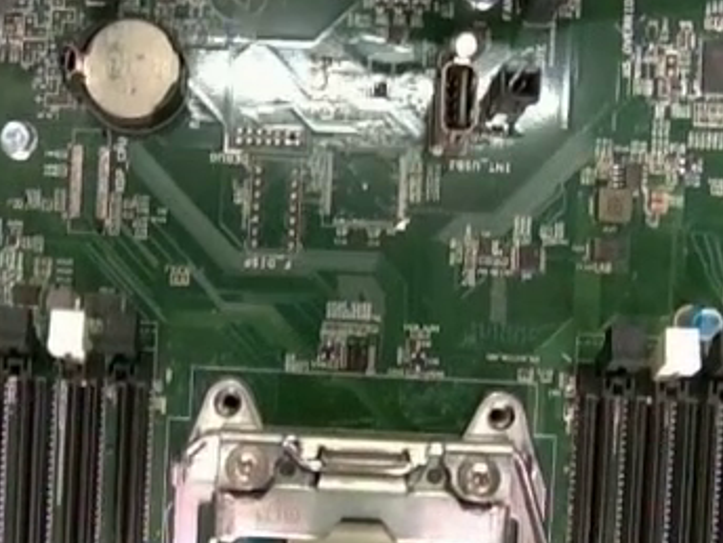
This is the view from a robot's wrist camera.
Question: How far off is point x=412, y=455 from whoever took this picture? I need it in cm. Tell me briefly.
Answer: Somewhere near 16.4 centimetres.

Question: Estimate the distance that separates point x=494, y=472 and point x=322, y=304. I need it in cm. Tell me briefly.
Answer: Estimated: 4.9 centimetres.

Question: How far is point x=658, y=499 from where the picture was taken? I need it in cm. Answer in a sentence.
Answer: Point x=658, y=499 sits about 16.8 centimetres away.

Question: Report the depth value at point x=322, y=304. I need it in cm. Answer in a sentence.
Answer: Point x=322, y=304 sits about 17.2 centimetres away.

